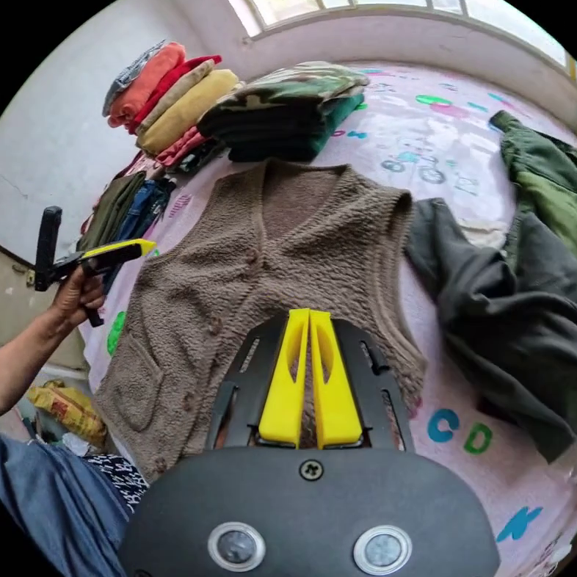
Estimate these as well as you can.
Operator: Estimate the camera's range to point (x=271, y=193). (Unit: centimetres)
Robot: Approximately 37.0cm.
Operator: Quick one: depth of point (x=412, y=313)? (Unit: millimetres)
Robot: Approximately 223mm.
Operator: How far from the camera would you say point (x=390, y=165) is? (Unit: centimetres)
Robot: Approximately 32.5cm.
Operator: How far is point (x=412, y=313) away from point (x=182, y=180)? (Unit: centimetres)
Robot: Approximately 74.5cm.
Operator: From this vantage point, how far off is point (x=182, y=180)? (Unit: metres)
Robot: Approximately 0.601m.
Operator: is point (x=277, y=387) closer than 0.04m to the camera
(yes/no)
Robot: No.
